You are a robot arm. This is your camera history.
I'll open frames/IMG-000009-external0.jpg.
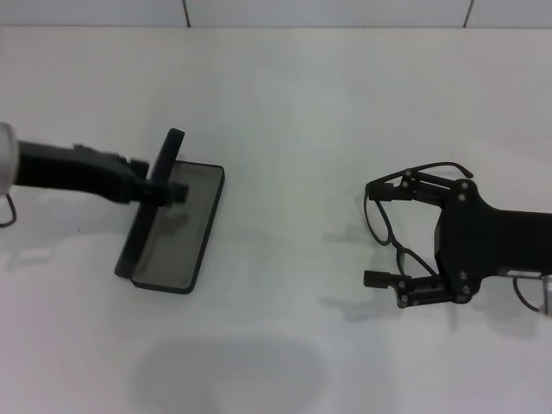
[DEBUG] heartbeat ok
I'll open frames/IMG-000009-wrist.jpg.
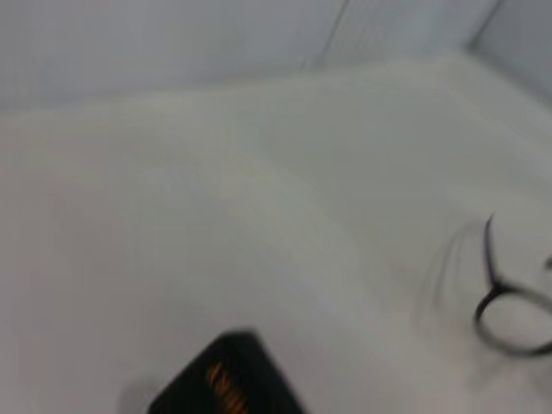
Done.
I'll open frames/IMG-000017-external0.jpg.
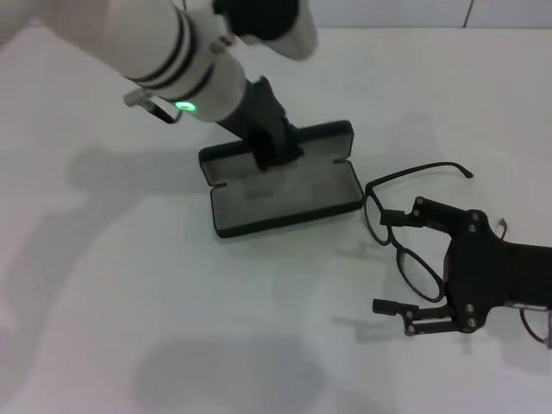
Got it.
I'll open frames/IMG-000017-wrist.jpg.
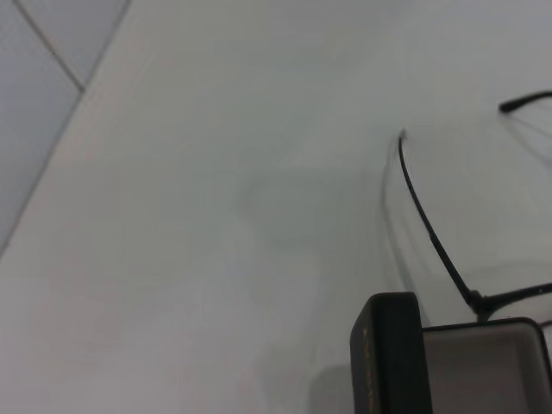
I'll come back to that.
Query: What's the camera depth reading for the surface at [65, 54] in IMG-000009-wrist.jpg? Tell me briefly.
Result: Estimated at 407 mm.
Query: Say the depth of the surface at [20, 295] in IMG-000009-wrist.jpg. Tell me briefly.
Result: Maybe 308 mm.
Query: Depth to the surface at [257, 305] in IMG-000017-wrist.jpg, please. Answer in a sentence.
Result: That's 335 mm.
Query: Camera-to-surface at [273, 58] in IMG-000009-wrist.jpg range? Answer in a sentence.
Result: The depth is 568 mm.
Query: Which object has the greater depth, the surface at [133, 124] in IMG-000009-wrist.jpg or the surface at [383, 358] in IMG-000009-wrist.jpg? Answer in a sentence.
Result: The more distant is the surface at [133, 124] in IMG-000009-wrist.jpg.
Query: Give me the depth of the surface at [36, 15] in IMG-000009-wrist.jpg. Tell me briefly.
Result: Approximately 367 mm.
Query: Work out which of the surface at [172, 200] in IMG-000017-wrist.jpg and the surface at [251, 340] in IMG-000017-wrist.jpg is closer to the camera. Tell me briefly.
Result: The surface at [251, 340] in IMG-000017-wrist.jpg, I think.
